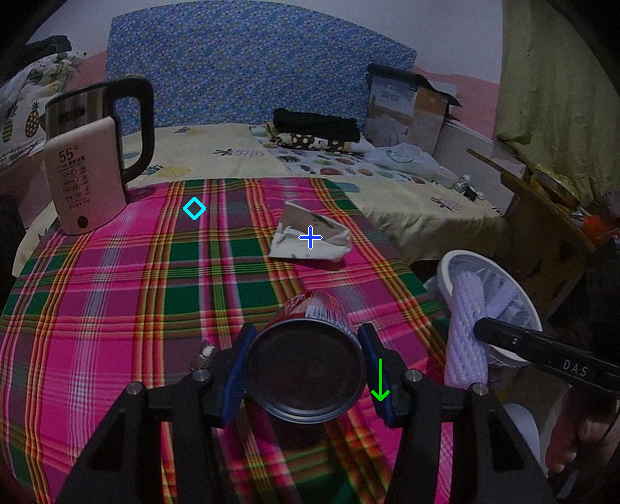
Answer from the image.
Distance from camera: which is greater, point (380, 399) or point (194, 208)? point (194, 208)
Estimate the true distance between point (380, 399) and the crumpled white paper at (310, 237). 230 mm
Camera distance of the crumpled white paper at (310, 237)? 287 mm
